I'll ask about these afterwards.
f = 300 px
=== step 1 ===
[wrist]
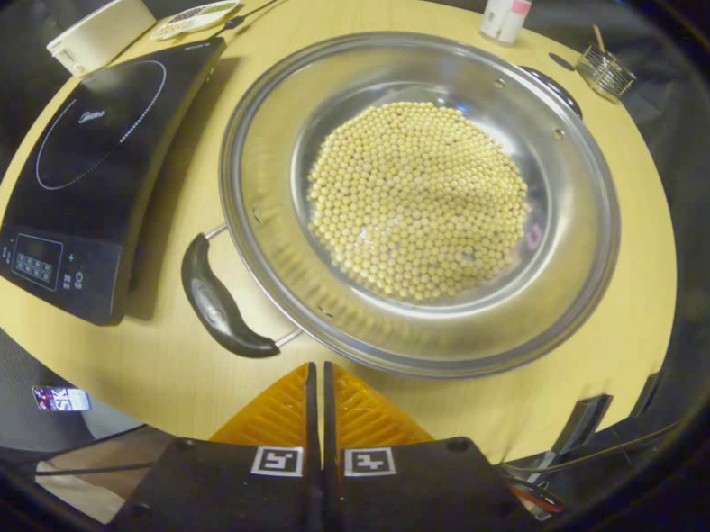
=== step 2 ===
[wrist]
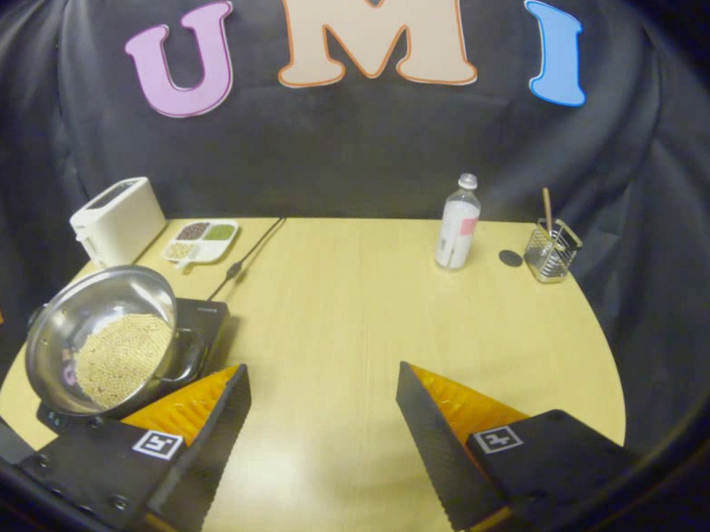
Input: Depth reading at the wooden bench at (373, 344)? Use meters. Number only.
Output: 0.402
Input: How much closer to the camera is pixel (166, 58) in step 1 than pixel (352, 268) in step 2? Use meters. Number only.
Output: 0.346
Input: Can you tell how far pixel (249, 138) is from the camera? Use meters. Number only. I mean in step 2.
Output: 0.509
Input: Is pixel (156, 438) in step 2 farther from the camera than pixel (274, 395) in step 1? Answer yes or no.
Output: no
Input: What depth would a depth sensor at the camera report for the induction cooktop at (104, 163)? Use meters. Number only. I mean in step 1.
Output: 0.163
